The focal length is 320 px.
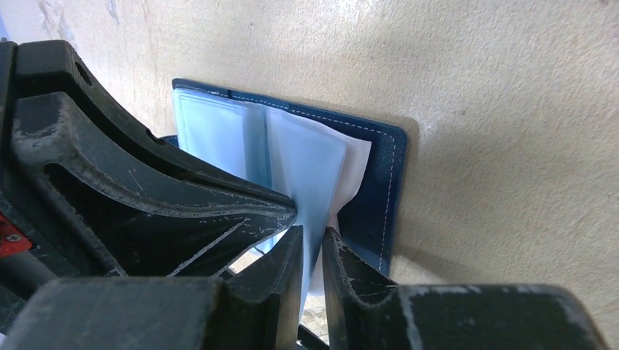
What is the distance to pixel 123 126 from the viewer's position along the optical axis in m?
0.105

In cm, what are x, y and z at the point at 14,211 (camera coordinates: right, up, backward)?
(-6.0, -0.7, -6.3)

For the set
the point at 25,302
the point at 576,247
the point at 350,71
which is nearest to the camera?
the point at 25,302

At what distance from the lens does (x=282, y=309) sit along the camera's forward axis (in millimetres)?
67

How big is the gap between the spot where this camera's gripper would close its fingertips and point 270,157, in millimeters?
48

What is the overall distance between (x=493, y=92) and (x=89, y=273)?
0.131 m

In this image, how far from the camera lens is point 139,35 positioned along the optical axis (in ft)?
0.709

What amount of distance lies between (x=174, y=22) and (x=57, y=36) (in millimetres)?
225

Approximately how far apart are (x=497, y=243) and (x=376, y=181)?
0.051 m

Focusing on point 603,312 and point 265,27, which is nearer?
point 603,312

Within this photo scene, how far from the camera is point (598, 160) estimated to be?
0.089 metres

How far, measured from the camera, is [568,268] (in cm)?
10.3

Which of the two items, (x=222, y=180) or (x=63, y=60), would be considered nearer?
(x=63, y=60)

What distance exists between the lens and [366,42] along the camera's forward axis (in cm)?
11.8

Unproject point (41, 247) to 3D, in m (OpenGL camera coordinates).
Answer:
(-0.063, -0.016, -0.072)

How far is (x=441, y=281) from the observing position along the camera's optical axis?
13.6 cm

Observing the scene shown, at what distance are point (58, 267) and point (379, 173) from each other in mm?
110

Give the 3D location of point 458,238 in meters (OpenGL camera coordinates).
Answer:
(0.056, -0.023, -0.124)

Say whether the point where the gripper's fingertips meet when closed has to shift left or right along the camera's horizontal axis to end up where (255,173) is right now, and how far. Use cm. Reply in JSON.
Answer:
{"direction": "left", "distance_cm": 3.1}

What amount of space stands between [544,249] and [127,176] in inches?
5.25

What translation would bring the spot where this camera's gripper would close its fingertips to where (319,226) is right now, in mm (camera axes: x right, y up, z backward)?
(4, 3, -8)

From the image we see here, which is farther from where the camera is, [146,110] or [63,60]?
[146,110]

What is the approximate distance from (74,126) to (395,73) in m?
0.099

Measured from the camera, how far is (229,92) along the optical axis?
176 mm

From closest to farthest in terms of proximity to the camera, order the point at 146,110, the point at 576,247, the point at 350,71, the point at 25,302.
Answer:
the point at 25,302
the point at 576,247
the point at 350,71
the point at 146,110

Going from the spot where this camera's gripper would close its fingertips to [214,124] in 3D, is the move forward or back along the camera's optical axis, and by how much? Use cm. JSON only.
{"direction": "forward", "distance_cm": 2.9}

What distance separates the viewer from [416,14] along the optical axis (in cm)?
10.4
